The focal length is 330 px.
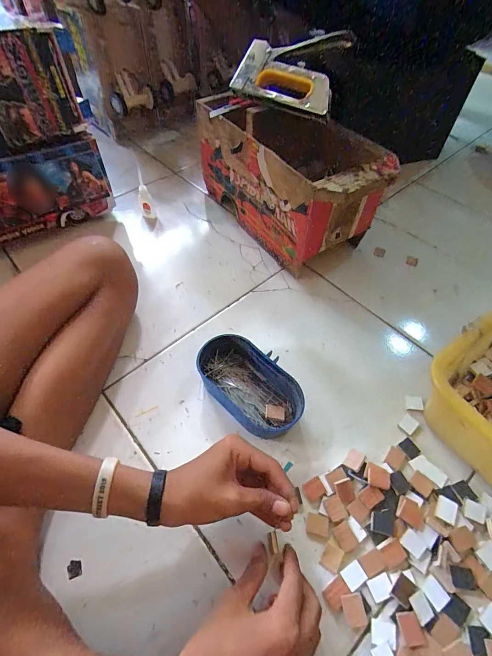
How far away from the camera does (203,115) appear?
0.656 m

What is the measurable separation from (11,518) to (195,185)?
2.302 feet

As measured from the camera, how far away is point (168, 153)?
886 mm

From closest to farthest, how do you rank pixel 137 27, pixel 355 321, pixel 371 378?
pixel 371 378 → pixel 355 321 → pixel 137 27

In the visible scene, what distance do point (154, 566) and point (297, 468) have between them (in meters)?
0.189

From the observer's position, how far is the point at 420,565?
346mm

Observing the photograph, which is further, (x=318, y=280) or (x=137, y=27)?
(x=137, y=27)

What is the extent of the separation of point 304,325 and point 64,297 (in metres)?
0.350

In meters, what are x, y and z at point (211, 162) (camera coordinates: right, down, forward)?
(-0.070, -0.341, 0.678)

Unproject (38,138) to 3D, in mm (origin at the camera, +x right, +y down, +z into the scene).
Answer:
(-330, -302, 525)

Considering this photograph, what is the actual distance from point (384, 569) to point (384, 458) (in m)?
0.114

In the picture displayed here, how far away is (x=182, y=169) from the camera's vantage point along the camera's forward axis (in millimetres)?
811

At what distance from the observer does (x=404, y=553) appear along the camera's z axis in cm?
35.2

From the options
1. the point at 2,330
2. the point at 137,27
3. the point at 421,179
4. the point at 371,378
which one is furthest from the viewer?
the point at 421,179

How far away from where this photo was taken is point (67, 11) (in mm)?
707

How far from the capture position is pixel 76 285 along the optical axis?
17.18 inches

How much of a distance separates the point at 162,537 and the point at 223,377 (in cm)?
20.0

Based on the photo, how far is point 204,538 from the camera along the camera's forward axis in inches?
14.44

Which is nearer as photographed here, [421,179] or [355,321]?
[355,321]

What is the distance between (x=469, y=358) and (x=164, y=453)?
43.3 centimetres

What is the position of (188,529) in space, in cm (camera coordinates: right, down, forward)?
(-6.5, 22.7, 37.2)

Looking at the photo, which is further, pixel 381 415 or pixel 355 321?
pixel 355 321

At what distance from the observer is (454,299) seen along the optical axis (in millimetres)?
565
